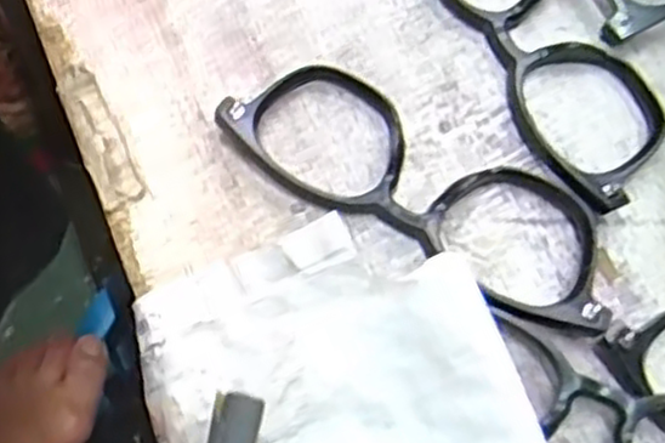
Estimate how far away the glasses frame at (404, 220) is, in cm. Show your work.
Endpoints: (219, 102), (611, 315)
Real span: about 15.1 cm
Span in pixels = sqrt((611 - 219)^2 + (315 - 102)^2) = 446 px
Focal length: about 890 px
Distance = focal length * real span / span in pixels = 890 * 15.1 / 446 = 30.1 cm
